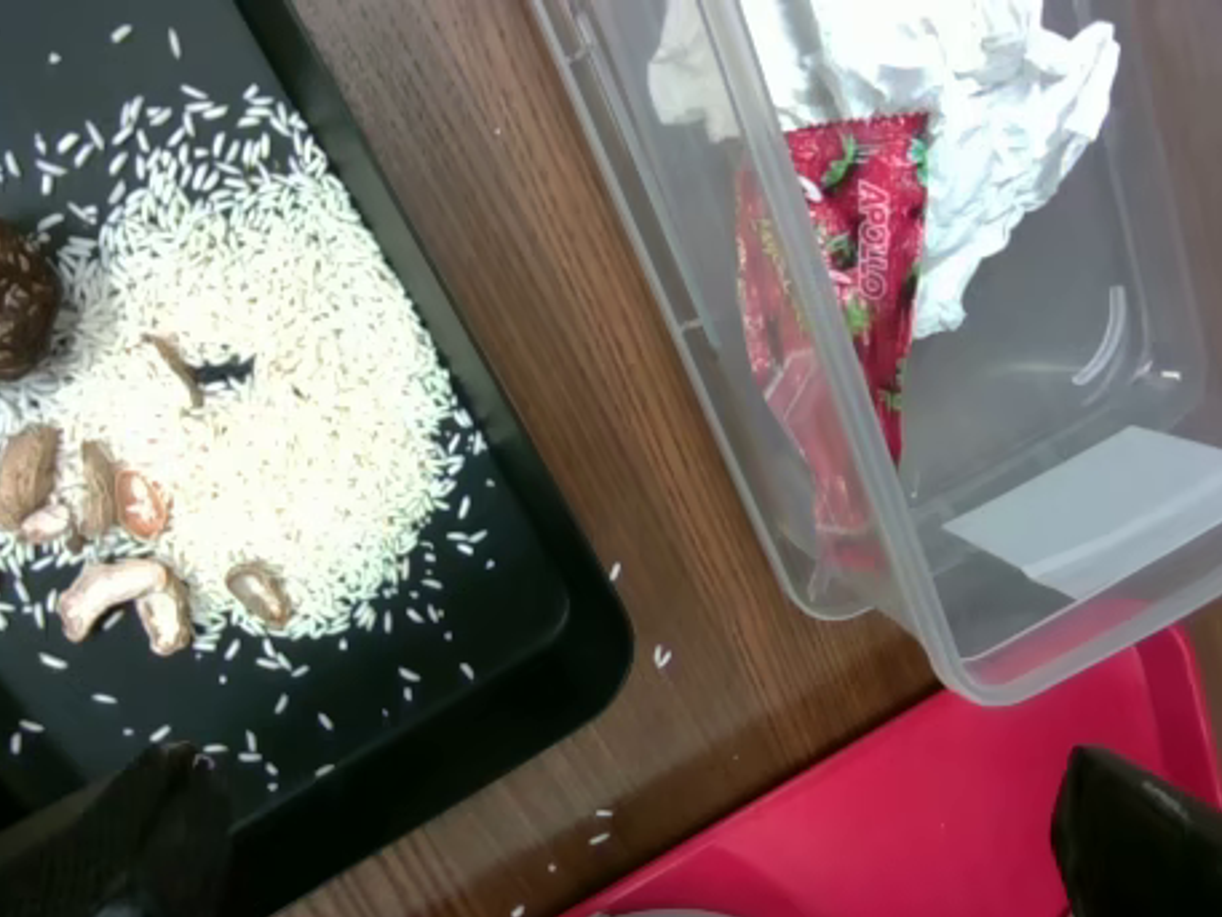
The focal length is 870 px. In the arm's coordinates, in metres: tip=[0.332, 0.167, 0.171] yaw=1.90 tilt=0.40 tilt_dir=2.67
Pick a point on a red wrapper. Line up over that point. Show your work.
Red wrapper: at (857, 156)
Where the gripper would land: (466, 489)
Offset right in the image ~ 0.111 m
Offset up in the image ~ 0.099 m
Image right, in the arm's axes = (cos(yaw), sin(yaw)) = (cos(1.90), sin(1.90)) = (-0.323, 0.946)
Image up, in the arm's axes = (-sin(yaw), cos(yaw)) = (-0.946, -0.323)
Move = offset right * image right + offset up * image up = 0.111 * (-0.323, 0.946) + 0.099 * (-0.946, -0.323) = (-0.130, 0.073) m
Goal = tip + move = (0.332, 0.167) + (-0.130, 0.073) = (0.202, 0.240) m
Length of the move = sqrt((-0.130)**2 + 0.073**2) = 0.149 m
Lined up already (within 0.02 m)? 0.149 >= 0.02, so no
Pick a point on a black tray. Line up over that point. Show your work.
Black tray: at (421, 747)
Where the gripper would land: (466, 489)
Offset right in the image ~ -0.016 m
Offset up in the image ~ -0.082 m
Image right, in the arm's axes = (cos(yaw), sin(yaw)) = (cos(1.90), sin(1.90)) = (-0.323, 0.946)
Image up, in the arm's axes = (-sin(yaw), cos(yaw)) = (-0.946, -0.323)
Move = offset right * image right + offset up * image up = -0.016 * (-0.323, 0.946) + (-0.082) * (-0.946, -0.323) = (0.083, 0.011) m
Goal = tip + move = (0.332, 0.167) + (0.083, 0.011) = (0.415, 0.178) m
Length of the move = sqrt(0.083**2 + 0.011**2) = 0.084 m
Lined up already (within 0.02 m)? 0.084 >= 0.02, so no
